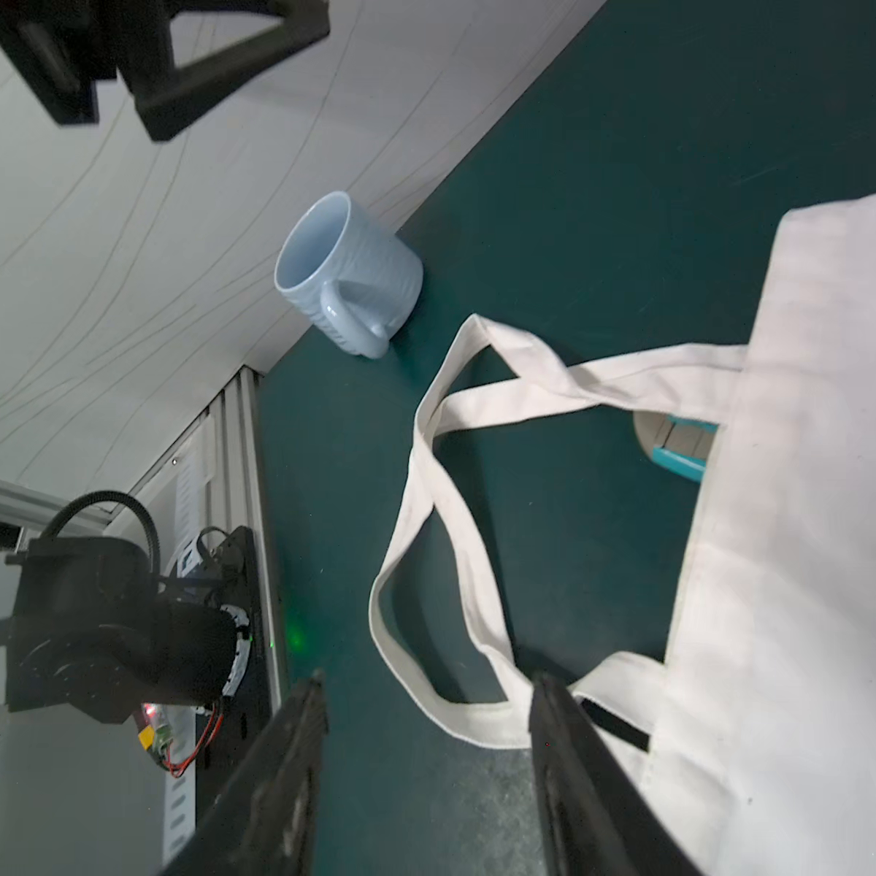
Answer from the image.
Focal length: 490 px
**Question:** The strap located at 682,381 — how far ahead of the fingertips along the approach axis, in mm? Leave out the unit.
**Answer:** 167

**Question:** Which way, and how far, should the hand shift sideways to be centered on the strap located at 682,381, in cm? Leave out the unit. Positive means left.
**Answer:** -13.4

